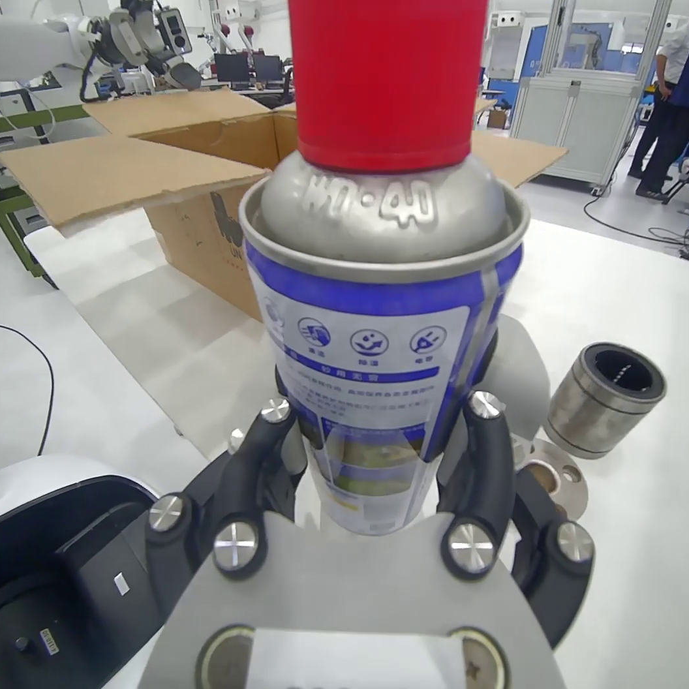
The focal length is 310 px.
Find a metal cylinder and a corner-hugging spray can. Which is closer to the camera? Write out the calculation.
Metal cylinder: pixel (611, 386), depth ≈ 18.3 cm
Corner-hugging spray can: pixel (382, 240), depth ≈ 5.6 cm
Comparison: 5.6 < 18.3
Answer: corner-hugging spray can
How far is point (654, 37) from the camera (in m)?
2.142
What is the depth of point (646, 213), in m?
2.529
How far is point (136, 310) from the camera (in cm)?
35.5
